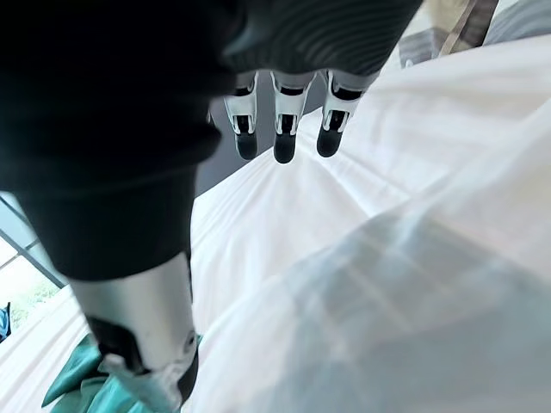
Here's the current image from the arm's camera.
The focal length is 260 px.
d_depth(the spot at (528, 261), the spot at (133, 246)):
4.7 inches.
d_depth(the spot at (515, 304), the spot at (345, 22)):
4.1 inches.
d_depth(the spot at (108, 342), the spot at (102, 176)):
0.8 inches.
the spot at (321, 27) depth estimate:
2.5 inches.
